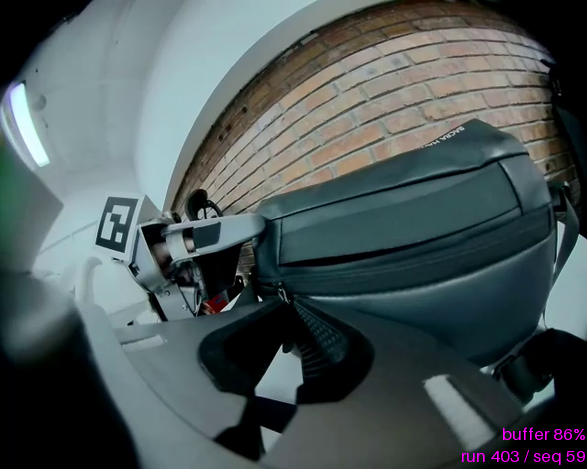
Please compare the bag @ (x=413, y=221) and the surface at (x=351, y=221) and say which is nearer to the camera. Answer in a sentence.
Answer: Pretty sure it's the bag @ (x=413, y=221).
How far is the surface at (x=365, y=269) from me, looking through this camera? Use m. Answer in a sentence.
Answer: That's 0.102 meters.
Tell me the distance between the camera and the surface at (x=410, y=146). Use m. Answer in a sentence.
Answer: The depth is 0.264 meters.
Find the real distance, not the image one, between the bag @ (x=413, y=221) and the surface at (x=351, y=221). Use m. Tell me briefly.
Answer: 0.043 meters or so.
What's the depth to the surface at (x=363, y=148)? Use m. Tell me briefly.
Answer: Approximately 0.329 meters.
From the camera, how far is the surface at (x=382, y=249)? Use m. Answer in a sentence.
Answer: The surface at (x=382, y=249) sits about 0.081 meters away.
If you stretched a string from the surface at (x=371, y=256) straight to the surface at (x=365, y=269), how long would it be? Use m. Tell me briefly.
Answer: Close to 0.012 meters.
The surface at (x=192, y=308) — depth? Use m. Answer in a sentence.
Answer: Its depth is about 0.117 meters.
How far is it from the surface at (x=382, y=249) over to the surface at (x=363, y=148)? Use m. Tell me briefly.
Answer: About 0.374 meters apart.
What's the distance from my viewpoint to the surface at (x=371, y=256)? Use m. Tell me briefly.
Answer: Around 0.103 meters.
